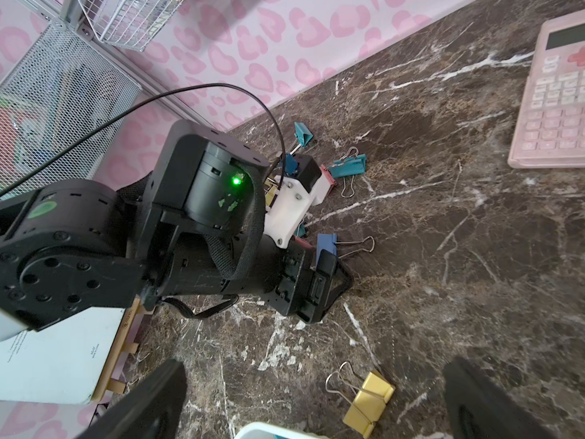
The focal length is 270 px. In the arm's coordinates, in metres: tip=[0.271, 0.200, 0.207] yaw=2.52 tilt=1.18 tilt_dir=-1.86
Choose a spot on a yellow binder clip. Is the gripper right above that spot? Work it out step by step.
Yellow binder clip: at (375, 392)
Where the gripper would land: (458, 402)
Offset right in the picture ~ -0.068 m
Offset up in the picture ~ 0.007 m
Picture right, in the arm's axes = (cos(yaw), sin(yaw)) = (cos(2.52), sin(2.52)) = (-0.813, 0.582)
Picture up, in the arm's axes = (-sin(yaw), cos(yaw)) = (-0.582, -0.813)
Move = offset right * picture right + offset up * picture up = -0.068 * (-0.813, 0.582) + 0.007 * (-0.582, -0.813) = (0.051, -0.045) m
New position = tip + move = (0.271, 0.200) + (0.051, -0.045) = (0.322, 0.155) m
Length of the move = sqrt(0.051**2 + (-0.045)**2) = 0.068 m
Lined up (within 0.02 m)? 0.068 >= 0.02, so no
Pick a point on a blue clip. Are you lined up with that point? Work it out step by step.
Blue clip: at (348, 167)
Where the gripper would land: (458, 402)
Offset right in the picture ~ -0.064 m
Offset up in the picture ~ 0.266 m
Picture right, in the arm's axes = (cos(yaw), sin(yaw)) = (cos(2.52), sin(2.52)) = (-0.813, 0.582)
Picture up, in the arm's axes = (-sin(yaw), cos(yaw)) = (-0.582, -0.813)
Move = offset right * picture right + offset up * picture up = -0.064 * (-0.813, 0.582) + 0.266 * (-0.582, -0.813) = (-0.103, -0.254) m
New position = tip + move = (0.271, 0.200) + (-0.103, -0.254) = (0.168, -0.054) m
Length of the move = sqrt((-0.103)**2 + (-0.254)**2) = 0.274 m
Lined up (within 0.02 m)? 0.274 >= 0.02, so no
